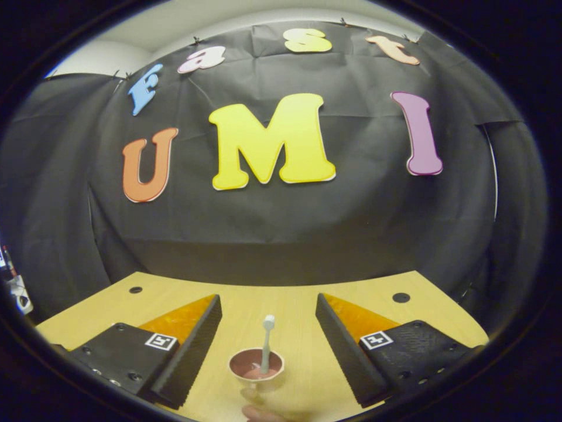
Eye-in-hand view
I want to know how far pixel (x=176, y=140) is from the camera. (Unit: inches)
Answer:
20.5 in
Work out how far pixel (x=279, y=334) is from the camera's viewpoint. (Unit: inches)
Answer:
12.9 in
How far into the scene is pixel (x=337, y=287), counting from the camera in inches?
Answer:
19.6 in
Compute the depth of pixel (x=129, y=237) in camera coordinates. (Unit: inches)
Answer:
21.4 in
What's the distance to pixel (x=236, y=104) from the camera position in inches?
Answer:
19.2 in
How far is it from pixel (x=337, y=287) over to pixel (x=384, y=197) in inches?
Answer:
12.7 in
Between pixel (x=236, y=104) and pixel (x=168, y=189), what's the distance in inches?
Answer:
15.1 in
